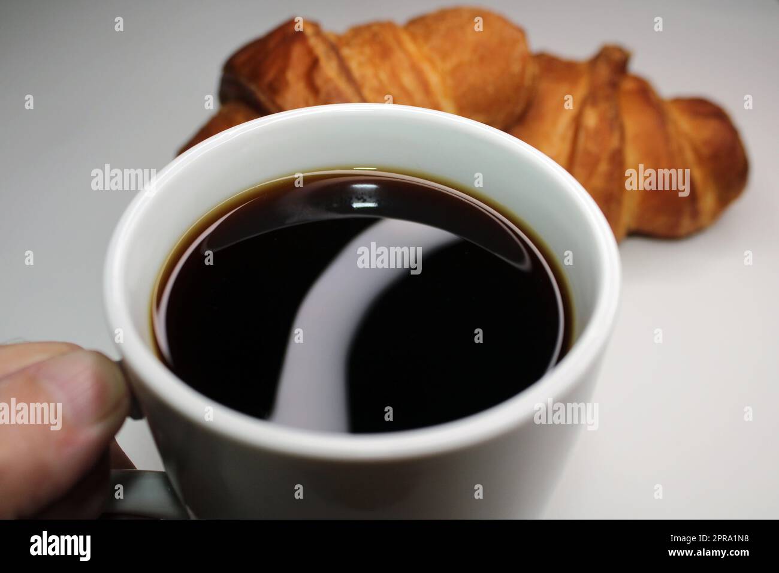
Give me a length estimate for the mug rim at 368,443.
about 8.0cm
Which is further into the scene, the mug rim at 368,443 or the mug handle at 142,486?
the mug handle
